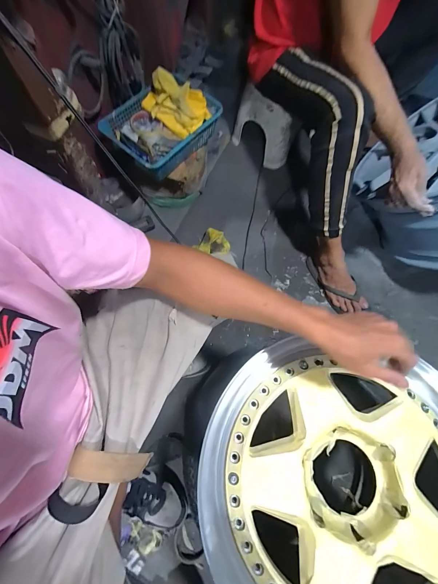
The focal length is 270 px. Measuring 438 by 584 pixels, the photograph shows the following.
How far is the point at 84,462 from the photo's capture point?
1.167 feet

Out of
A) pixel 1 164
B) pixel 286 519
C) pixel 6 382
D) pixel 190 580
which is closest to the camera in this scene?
pixel 1 164

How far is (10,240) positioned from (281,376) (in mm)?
421

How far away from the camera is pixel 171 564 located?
2.075 feet

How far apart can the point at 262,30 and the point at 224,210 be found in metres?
0.61

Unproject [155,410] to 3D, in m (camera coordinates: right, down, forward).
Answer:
(-0.100, 0.186, 0.424)

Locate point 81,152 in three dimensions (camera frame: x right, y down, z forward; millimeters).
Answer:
(-228, -231, 448)

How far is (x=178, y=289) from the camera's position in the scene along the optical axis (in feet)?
1.18

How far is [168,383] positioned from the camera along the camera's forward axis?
0.43m

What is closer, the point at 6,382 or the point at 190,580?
the point at 6,382

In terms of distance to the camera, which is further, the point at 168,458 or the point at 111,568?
the point at 168,458

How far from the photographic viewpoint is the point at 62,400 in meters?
0.34

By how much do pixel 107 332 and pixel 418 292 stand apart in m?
0.97

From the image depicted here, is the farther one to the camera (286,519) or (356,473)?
(356,473)

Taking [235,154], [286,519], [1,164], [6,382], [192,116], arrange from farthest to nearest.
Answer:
[235,154] > [192,116] > [286,519] > [6,382] > [1,164]

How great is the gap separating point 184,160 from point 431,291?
92.0cm

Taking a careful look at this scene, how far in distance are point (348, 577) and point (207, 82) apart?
1643mm

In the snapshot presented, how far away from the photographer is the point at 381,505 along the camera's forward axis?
42.5cm

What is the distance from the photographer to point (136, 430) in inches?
16.43

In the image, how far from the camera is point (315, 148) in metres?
0.64

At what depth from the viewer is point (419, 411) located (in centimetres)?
45.7

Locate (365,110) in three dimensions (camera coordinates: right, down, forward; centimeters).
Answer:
(28.3, -35.2, 52.0)

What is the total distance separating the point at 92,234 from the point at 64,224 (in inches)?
1.06
